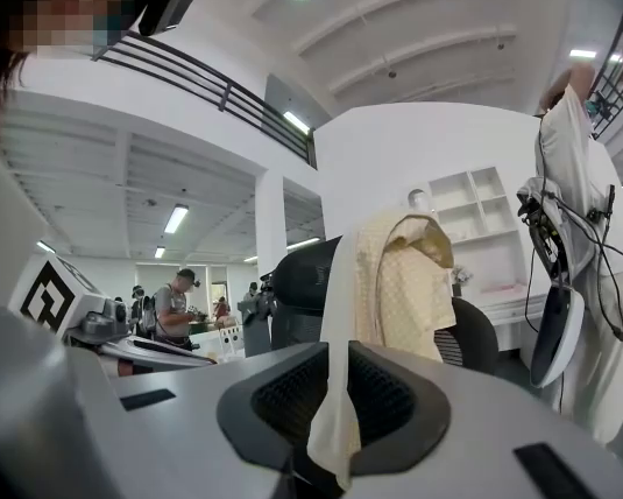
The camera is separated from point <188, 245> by 436.5 centimetres.
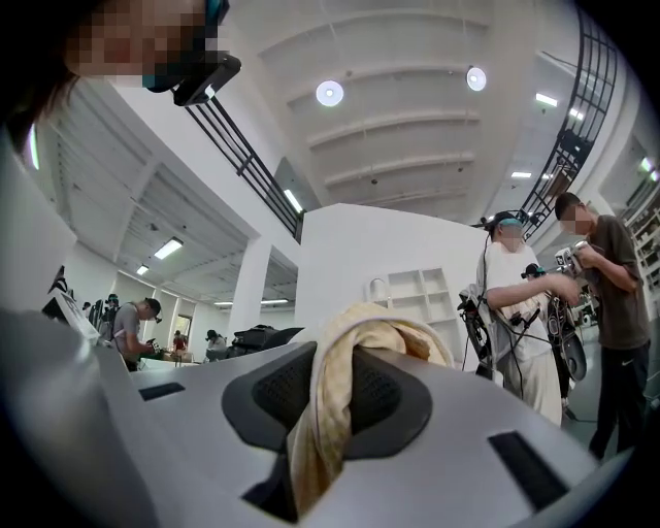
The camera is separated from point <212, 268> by 281.3 centimetres.
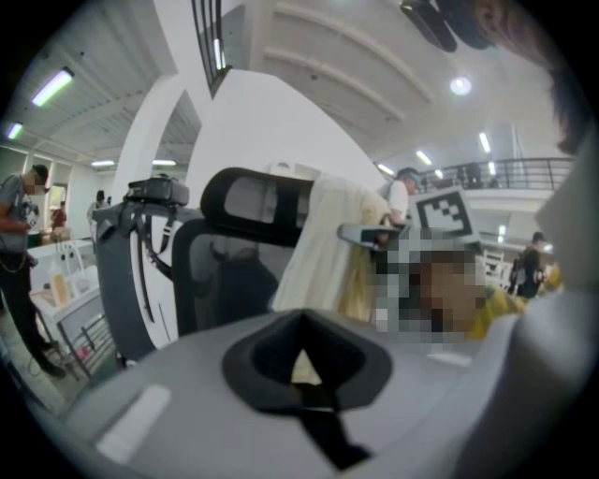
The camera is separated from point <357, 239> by 20.5 centimetres.
